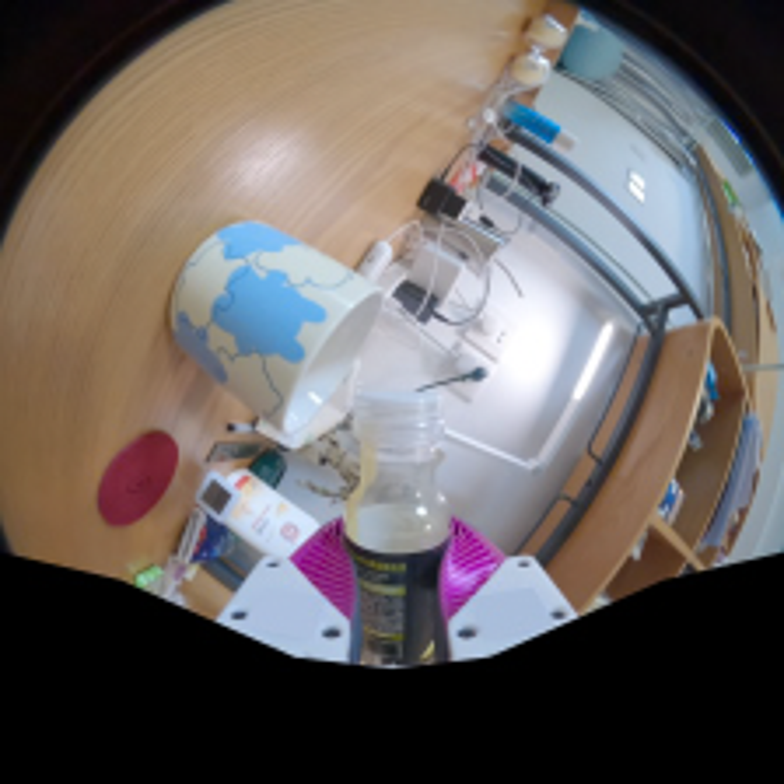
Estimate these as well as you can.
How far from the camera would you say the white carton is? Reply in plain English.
Depth: 31.1 cm.
